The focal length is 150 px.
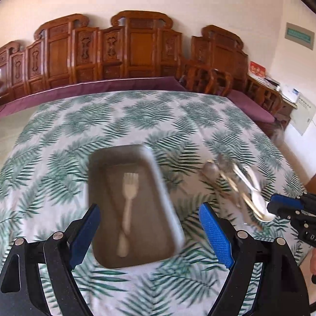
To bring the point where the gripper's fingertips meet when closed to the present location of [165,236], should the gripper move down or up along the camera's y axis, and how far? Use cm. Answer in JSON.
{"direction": "down", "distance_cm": 8.7}

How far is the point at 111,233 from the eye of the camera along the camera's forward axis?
21.1 cm

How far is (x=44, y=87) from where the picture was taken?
0.92 metres

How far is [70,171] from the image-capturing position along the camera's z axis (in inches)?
11.26

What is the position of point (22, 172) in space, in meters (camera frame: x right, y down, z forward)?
(-0.337, 0.030, 0.258)

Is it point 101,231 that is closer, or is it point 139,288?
point 139,288

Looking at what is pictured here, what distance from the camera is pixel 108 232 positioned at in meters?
0.21

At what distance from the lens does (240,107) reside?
901 mm

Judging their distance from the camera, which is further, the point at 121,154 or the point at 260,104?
the point at 260,104

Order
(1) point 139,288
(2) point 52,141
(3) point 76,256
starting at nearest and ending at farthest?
(3) point 76,256 → (1) point 139,288 → (2) point 52,141

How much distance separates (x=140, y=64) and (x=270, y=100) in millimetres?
1235

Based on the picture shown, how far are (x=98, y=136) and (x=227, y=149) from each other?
36.2cm

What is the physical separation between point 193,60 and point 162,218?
1385 mm

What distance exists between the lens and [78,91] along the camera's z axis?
86.6 cm

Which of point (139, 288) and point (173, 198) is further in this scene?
point (173, 198)

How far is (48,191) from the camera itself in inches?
9.55

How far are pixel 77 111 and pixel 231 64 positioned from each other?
1515 mm

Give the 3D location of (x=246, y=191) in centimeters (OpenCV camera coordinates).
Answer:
(21.3, 7.7, 30.7)

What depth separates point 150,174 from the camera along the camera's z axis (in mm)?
298

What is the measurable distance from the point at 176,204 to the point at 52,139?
37.5 cm

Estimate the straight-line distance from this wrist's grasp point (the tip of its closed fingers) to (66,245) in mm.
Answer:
80

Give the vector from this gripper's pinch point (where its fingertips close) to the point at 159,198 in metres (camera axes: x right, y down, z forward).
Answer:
(0.010, 0.032, 0.136)

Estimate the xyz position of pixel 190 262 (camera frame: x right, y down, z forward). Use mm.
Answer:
(55, 167, 193)

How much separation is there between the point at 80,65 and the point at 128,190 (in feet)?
3.96

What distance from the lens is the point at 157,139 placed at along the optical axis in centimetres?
39.1

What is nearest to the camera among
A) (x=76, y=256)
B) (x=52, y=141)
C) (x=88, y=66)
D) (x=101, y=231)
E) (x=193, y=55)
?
(x=76, y=256)

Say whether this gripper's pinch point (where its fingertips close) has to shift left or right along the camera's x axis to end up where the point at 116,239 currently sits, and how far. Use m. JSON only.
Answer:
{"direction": "left", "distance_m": 0.058}
